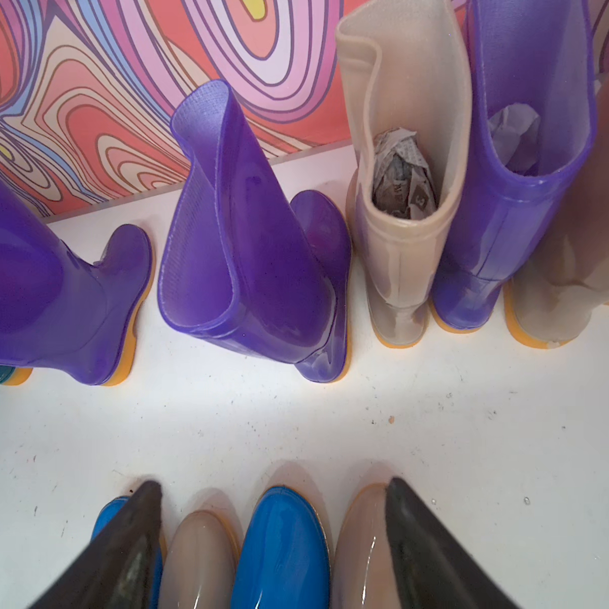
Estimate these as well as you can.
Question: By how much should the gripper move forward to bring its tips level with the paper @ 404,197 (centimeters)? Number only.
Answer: 19.4

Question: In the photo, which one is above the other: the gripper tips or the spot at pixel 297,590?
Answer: the gripper tips

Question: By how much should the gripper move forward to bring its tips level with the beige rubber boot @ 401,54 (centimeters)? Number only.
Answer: 20.0

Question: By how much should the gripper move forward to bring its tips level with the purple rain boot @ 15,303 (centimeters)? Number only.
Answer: 24.2

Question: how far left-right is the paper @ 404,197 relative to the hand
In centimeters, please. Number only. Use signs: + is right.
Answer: 9.3

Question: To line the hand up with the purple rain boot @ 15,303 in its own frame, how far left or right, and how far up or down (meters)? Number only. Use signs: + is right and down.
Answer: (-0.262, 0.065)

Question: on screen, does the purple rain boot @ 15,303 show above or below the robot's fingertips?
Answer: above

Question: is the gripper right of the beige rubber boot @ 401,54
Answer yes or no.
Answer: no

